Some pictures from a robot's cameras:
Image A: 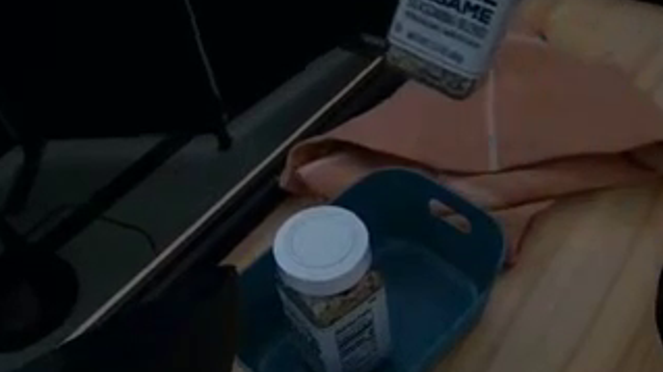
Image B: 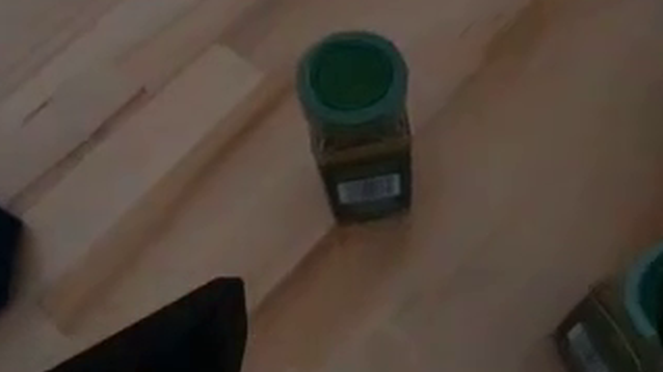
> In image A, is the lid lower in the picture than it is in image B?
Yes.
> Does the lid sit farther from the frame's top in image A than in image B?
Yes.
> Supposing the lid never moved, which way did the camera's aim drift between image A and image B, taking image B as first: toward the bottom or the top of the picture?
The top.
